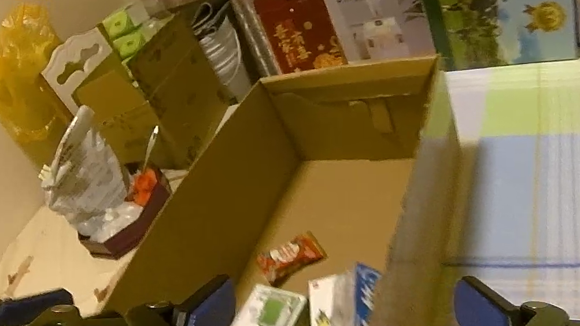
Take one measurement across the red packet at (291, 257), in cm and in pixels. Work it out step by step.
Physical size ≈ 6.6 cm
Edges: (262, 275), (317, 241)
Size in the image = √((317 − 262)² + (275 − 241)²) = 65 px
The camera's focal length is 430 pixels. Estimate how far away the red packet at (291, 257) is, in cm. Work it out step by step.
Depth = focal length × physical size ÷ size in the image = 430 × 6.6 ÷ 65 = 43.7 cm
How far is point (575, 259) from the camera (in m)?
0.339
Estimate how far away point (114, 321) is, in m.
0.081
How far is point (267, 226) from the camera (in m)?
0.492
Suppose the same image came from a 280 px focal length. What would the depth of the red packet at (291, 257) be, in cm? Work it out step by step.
Depth = focal length × physical size ÷ size in the image = 280 × 6.6 ÷ 65 = 28.4 cm
